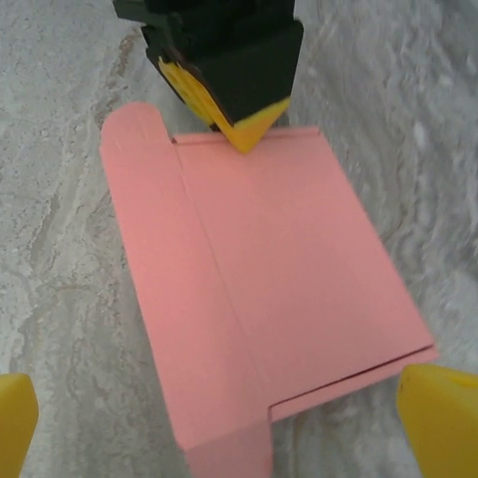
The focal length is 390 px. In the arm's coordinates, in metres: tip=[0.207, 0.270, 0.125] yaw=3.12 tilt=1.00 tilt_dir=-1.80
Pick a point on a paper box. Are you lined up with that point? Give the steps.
Paper box: at (270, 269)
Where the gripper would land if lowered straight down: (146, 425)
Error right in the picture ≈ 0.049 m
Error up in the picture ≈ 0.065 m
Picture right, in the arm's axes = (cos(yaw), sin(yaw)) = (cos(3.12), sin(3.12)) = (-1.000, 0.022)
Picture up, in the arm's axes = (-sin(yaw), cos(yaw)) = (-0.022, -1.000)
Move = error right * picture right + error up * picture up = 0.049 * (-1.000, 0.022) + 0.065 * (-0.022, -1.000) = (-0.050, -0.064) m
Target = tip + move = (0.207, 0.270) + (-0.050, -0.064) = (0.157, 0.206) m
Length of the move = sqrt((-0.050)^2 + (-0.064)^2) = 0.081 m
Lined up (within 0.02 m)? 0.081 >= 0.02, so no
